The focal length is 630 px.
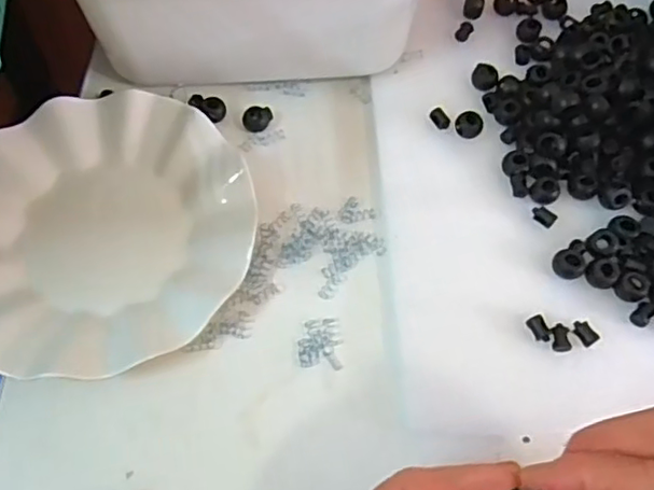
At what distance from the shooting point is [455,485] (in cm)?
26.1

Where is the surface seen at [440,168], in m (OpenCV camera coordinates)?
(0.072, -0.049, 0.408)

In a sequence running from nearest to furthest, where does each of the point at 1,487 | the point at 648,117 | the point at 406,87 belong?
1. the point at 1,487
2. the point at 648,117
3. the point at 406,87

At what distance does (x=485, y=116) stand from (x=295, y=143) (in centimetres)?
12.9

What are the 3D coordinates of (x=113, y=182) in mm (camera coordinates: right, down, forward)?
(-138, -40, 401)

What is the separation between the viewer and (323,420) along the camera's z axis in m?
0.344

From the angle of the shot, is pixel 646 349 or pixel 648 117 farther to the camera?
pixel 648 117

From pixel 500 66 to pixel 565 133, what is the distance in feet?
0.239

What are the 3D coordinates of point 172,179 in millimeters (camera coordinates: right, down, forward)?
(-98, -42, 398)

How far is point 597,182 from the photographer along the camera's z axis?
0.400 meters

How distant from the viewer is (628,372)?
35.3 centimetres

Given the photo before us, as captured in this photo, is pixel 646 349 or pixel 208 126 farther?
pixel 208 126

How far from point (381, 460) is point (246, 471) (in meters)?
0.071

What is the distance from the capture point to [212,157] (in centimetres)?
39.7

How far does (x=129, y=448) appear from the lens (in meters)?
0.330

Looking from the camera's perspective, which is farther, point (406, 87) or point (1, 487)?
point (406, 87)

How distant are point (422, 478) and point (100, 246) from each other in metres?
0.234

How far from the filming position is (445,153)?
41.4 centimetres

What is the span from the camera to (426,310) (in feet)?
1.192

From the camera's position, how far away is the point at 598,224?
38.9 centimetres

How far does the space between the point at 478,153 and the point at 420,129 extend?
0.041m

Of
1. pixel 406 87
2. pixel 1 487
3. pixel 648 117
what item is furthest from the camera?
pixel 406 87
